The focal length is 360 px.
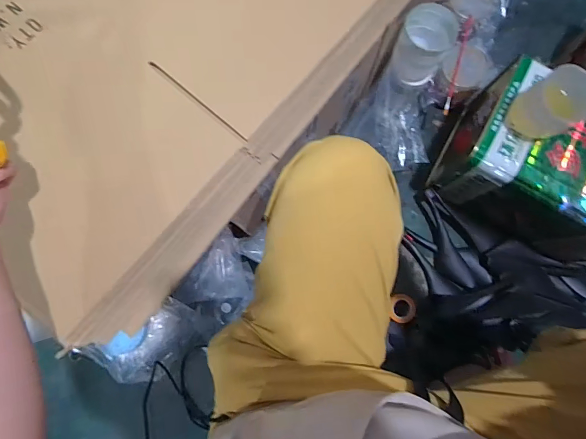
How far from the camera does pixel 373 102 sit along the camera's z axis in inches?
27.71

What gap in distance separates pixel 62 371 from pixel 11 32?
64.0cm

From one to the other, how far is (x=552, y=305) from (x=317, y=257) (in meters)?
0.714

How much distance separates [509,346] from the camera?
77.1cm

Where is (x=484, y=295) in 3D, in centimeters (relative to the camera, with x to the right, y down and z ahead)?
(42.6, 16.9, 78.1)

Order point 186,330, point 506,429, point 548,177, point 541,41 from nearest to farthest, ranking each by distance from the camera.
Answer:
point 506,429 → point 548,177 → point 186,330 → point 541,41

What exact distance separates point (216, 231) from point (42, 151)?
0.717 feet

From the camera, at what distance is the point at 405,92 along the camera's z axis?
74.4cm

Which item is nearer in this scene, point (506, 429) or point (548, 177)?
point (506, 429)

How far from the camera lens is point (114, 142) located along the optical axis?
0.454 m

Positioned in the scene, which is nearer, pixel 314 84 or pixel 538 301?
pixel 314 84

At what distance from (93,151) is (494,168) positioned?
0.602m

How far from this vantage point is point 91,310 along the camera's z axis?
16.53 inches

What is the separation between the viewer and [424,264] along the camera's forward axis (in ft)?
2.673

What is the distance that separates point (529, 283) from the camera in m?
0.781

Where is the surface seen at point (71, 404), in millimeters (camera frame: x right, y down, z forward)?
(-453, 382, 769)

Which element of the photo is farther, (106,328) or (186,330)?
(186,330)

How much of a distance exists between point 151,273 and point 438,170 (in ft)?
2.134

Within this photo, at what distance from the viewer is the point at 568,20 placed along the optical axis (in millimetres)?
904

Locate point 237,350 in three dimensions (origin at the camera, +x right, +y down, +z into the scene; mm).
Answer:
(-64, 154, 427)

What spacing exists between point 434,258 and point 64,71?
74.9 cm

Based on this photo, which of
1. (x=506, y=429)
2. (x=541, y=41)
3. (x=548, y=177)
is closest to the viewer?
(x=506, y=429)

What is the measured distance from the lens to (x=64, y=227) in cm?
42.9
